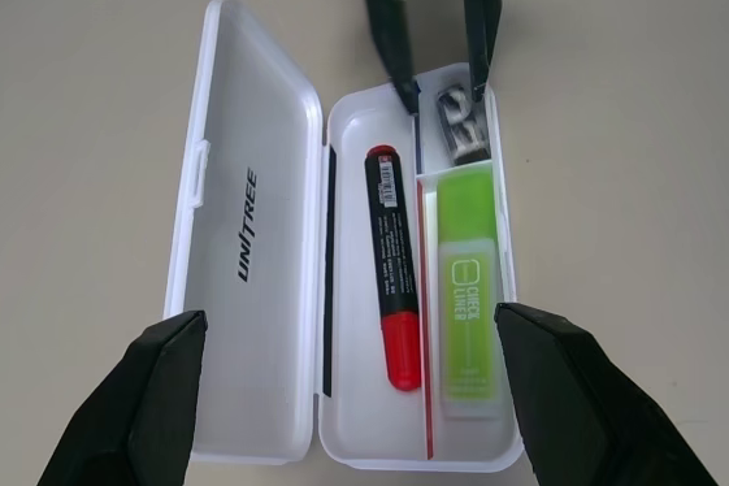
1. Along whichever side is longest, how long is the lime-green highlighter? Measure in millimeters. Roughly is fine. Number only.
116
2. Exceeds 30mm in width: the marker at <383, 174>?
No
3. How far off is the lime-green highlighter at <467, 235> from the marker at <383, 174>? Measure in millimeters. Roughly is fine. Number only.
53
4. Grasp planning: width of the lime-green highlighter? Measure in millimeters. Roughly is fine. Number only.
26
